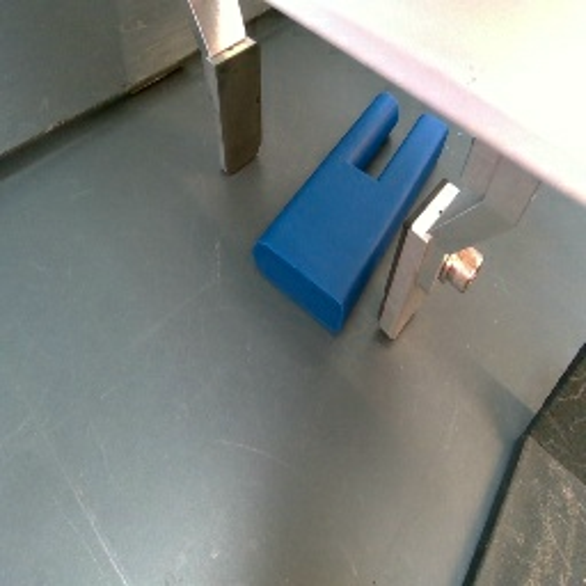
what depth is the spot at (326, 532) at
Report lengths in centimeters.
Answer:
10.1 cm or so.
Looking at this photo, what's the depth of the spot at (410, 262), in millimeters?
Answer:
About 109 mm.
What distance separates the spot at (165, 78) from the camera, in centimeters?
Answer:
Approximately 20.2 cm.
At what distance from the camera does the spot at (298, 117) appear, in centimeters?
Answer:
Around 19.1 cm.
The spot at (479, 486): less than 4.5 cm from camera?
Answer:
No
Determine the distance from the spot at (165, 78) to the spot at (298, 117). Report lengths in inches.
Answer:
It comes to 3.1 in.
